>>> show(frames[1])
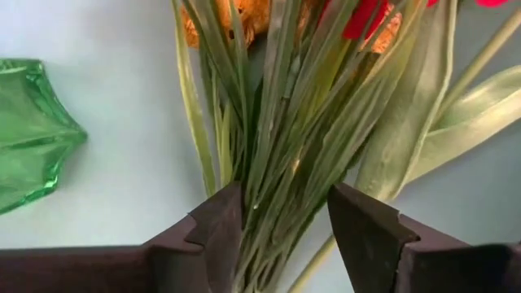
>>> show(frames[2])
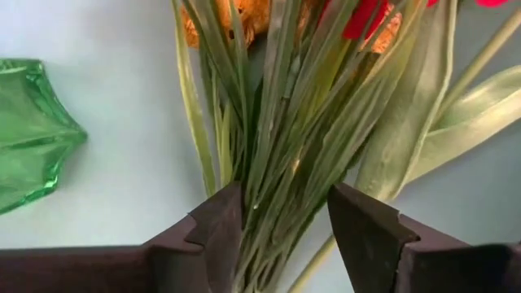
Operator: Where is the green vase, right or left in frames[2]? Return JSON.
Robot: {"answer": "left"}
